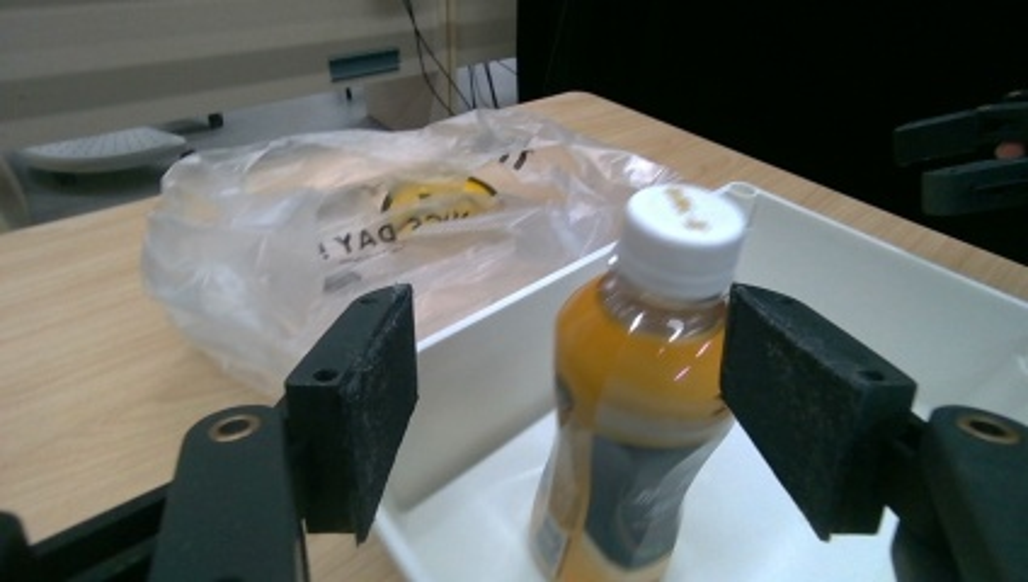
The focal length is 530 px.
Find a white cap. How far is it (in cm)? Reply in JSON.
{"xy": [680, 246], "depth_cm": 12.0}
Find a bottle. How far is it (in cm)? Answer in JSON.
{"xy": [643, 418], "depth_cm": 13.5}
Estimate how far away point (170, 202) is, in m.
0.259
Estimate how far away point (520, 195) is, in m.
0.403
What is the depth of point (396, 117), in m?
1.923
